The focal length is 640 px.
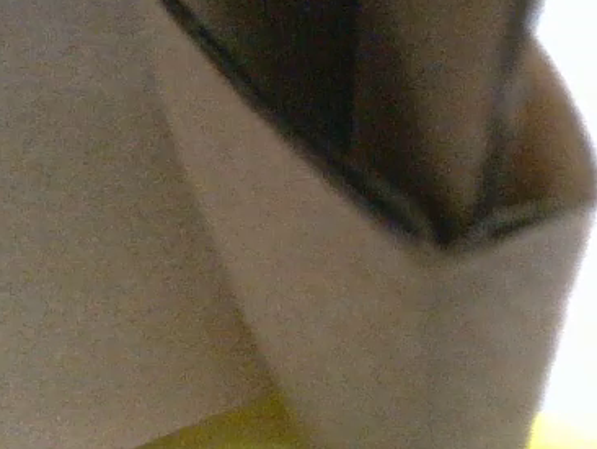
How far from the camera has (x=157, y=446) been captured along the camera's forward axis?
75 mm

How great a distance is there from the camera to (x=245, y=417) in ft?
0.264

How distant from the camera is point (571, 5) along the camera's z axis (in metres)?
0.315

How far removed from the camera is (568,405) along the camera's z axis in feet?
0.994

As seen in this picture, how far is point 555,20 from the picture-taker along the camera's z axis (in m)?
0.316

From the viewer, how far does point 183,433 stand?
0.255 feet

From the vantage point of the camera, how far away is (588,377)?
303 millimetres
